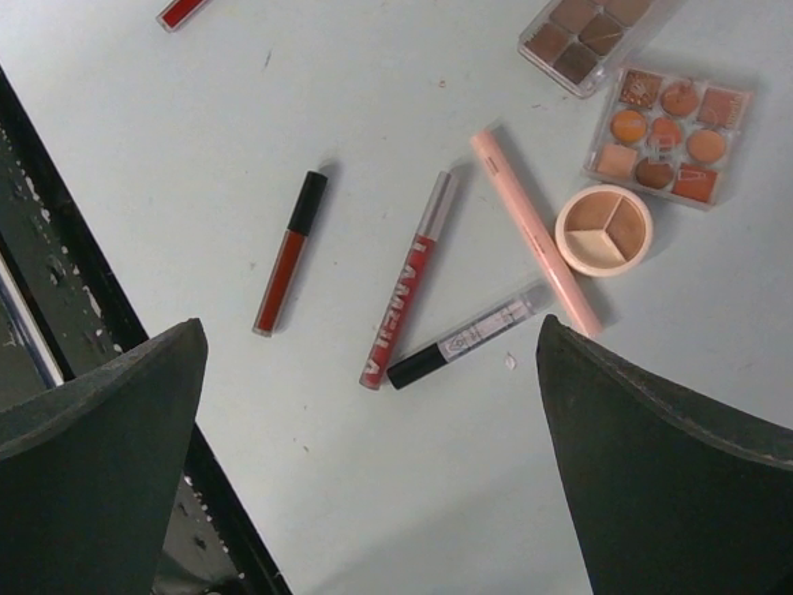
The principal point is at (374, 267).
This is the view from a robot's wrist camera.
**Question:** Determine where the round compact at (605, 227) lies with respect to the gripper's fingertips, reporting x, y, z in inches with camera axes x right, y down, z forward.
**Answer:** 4.9, -1.5, 6.5

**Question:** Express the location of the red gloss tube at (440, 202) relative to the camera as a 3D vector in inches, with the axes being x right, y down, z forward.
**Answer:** 1.5, -1.5, 13.4

